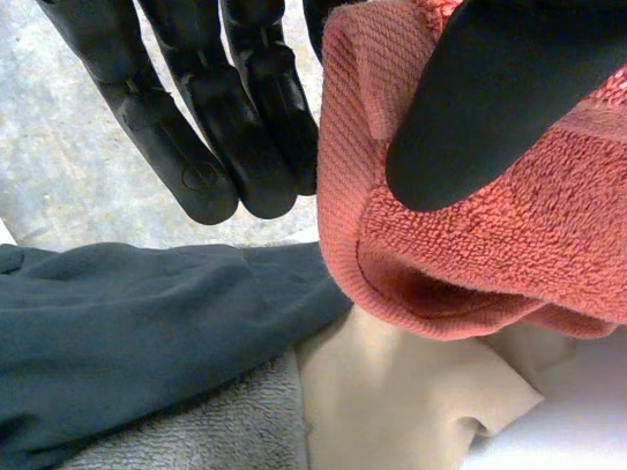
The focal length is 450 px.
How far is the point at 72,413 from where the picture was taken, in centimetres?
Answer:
The camera sees the point at 72,413 at a depth of 20.2 centimetres.
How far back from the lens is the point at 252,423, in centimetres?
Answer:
The point at 252,423 lies at roughly 22.9 centimetres from the camera.
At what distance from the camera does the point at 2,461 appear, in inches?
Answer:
The estimated depth of the point at 2,461 from the camera is 7.7 inches.
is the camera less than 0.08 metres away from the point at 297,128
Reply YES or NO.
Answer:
NO.
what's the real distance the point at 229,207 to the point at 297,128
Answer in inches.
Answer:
The distance separating the point at 229,207 and the point at 297,128 is roughly 1.2 inches.
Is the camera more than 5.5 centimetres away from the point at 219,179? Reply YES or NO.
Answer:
YES.
